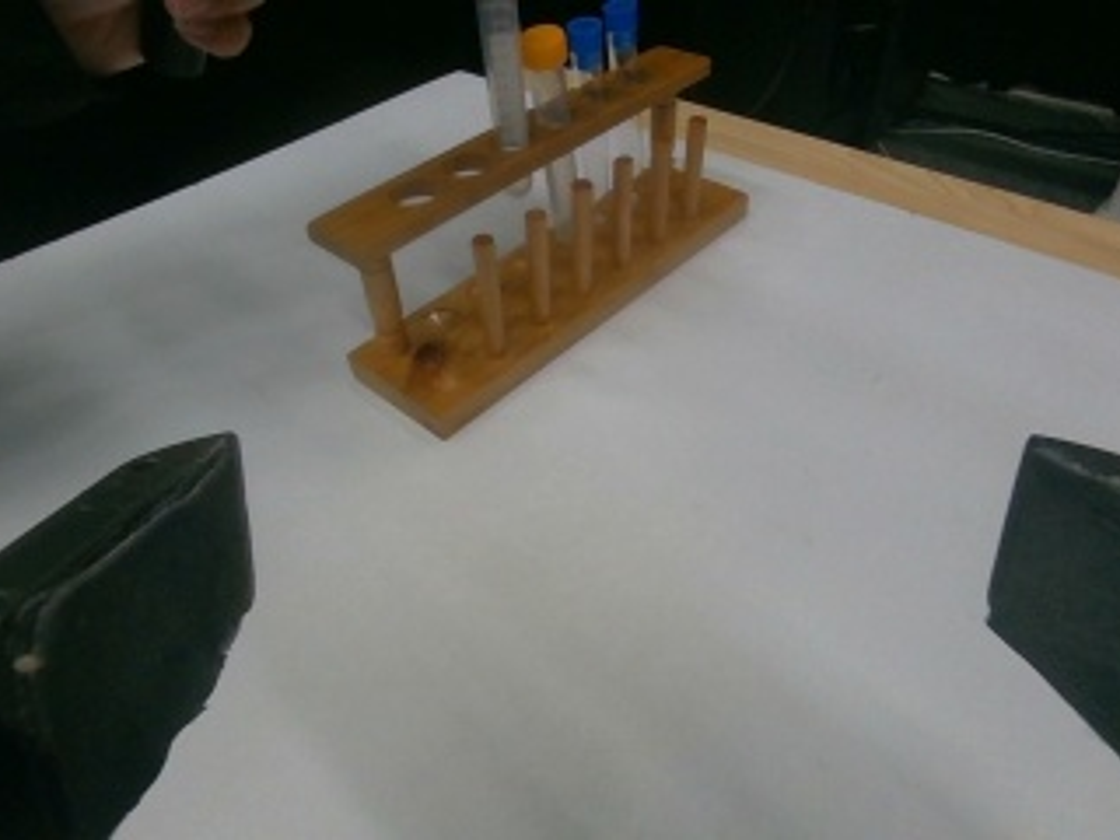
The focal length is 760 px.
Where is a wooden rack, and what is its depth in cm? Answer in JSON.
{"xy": [456, 351], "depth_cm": 35.2}
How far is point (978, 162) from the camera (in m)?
1.699
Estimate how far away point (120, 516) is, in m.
0.067
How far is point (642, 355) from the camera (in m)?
0.364
